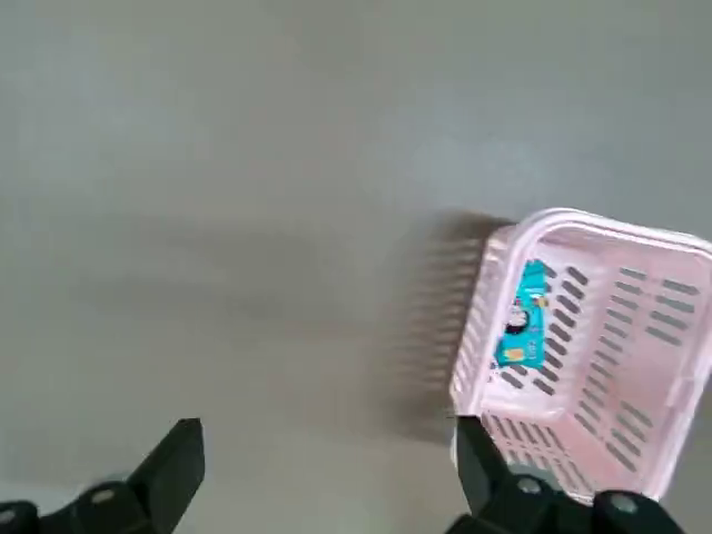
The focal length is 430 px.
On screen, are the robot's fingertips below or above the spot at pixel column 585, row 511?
above

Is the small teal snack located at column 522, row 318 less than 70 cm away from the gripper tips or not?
yes

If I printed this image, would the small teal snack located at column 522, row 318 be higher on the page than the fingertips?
yes

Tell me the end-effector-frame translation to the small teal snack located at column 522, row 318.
right: 19.5 cm; down: 4.1 cm; forward: 33.3 cm

